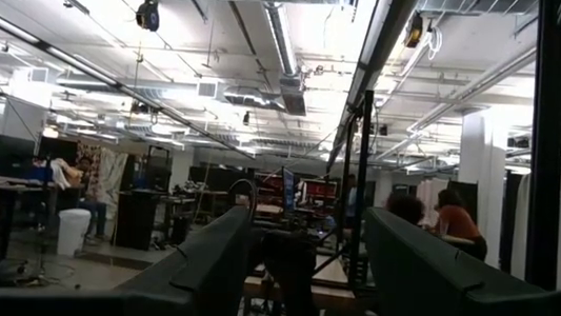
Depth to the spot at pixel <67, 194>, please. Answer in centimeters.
497.5
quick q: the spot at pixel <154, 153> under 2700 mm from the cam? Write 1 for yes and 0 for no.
0
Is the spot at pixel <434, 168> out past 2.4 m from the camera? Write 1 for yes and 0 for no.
1
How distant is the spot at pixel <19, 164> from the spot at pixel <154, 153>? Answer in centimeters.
211.8
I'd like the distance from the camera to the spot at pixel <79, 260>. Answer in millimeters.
4516
